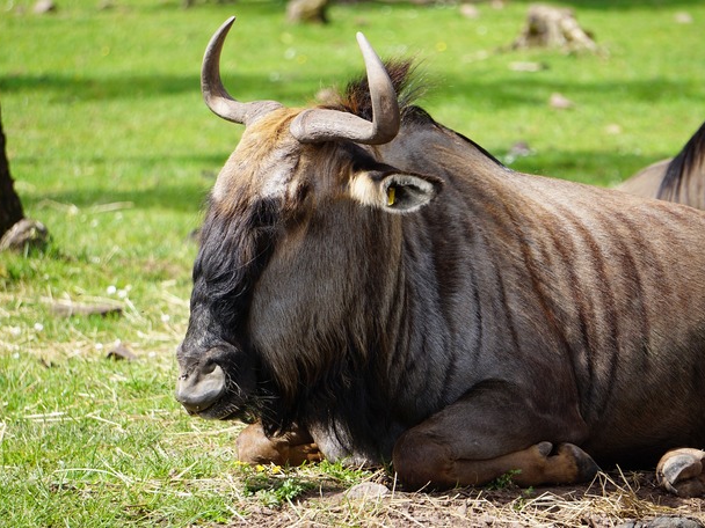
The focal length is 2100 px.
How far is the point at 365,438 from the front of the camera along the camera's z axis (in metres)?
9.91

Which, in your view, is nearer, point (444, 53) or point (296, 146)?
point (296, 146)

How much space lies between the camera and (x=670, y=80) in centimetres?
3926

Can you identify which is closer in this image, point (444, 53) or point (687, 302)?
point (687, 302)

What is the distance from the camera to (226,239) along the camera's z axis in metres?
9.03

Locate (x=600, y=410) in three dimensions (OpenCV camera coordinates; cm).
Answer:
(121, 72, 1031)

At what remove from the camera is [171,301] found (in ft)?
54.1

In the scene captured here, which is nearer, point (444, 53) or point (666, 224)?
point (666, 224)

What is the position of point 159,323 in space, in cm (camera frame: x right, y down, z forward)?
(-142, 44, 1543)

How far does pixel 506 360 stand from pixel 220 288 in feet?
5.01

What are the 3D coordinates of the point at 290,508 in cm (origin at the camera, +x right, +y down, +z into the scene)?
(-27, 105, 900)

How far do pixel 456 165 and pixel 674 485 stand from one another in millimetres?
2160

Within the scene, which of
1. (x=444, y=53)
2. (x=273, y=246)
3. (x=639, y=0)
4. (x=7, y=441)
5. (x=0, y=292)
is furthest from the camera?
(x=639, y=0)

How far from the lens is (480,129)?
31.9 meters

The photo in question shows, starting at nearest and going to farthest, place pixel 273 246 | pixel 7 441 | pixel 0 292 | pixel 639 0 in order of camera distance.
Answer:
pixel 273 246 < pixel 7 441 < pixel 0 292 < pixel 639 0

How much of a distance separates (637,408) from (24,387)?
403cm

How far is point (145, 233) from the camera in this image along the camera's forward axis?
824 inches

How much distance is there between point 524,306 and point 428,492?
1262mm

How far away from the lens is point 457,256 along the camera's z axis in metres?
10.1

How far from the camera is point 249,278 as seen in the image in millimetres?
9033

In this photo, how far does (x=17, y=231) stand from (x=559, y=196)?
7113 millimetres

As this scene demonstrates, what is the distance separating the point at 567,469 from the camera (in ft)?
31.2

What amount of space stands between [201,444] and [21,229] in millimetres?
6815
